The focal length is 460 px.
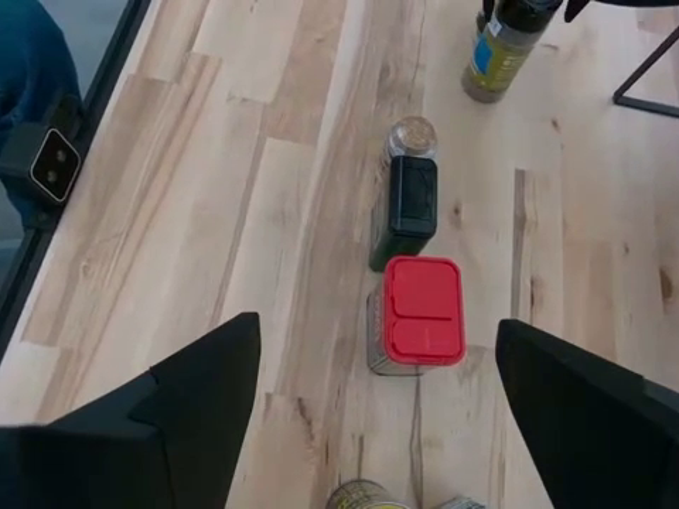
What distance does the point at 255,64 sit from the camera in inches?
16.68

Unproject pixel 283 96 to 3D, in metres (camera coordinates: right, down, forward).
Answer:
(-0.051, -0.143, 0.415)

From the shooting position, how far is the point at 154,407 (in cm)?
6.2

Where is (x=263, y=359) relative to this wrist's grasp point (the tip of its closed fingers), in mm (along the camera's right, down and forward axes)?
(-66, 58, 225)

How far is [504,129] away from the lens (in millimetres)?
426

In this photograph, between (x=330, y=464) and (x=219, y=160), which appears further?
(x=219, y=160)

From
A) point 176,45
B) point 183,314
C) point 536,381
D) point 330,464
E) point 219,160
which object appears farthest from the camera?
point 176,45

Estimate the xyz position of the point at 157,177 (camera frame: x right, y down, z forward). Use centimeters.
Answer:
(-15.0, -6.3, 37.6)

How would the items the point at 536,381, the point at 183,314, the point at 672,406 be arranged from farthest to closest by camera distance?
the point at 183,314
the point at 536,381
the point at 672,406

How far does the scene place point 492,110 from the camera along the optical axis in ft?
1.42

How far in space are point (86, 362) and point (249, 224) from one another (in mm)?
155

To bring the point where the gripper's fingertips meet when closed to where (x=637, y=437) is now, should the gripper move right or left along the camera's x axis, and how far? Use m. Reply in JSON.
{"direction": "right", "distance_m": 0.032}

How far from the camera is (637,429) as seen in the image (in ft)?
0.21

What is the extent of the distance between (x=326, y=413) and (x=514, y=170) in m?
0.27

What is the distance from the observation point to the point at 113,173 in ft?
1.22

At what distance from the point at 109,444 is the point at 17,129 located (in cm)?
35.5

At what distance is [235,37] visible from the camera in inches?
17.02

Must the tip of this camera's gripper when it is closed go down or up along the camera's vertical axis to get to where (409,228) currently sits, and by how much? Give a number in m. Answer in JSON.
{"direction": "up", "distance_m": 0.036}

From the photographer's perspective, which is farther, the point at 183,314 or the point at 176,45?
the point at 176,45

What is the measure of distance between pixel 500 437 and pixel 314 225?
213mm

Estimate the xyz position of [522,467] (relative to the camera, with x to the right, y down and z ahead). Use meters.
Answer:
(0.131, 0.153, 0.326)

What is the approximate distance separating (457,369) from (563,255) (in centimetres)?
14.0

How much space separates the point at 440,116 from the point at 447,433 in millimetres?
275

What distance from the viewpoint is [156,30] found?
42.6 centimetres

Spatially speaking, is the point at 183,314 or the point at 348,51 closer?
the point at 183,314

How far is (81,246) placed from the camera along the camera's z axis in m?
0.35

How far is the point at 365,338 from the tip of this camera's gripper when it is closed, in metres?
0.24
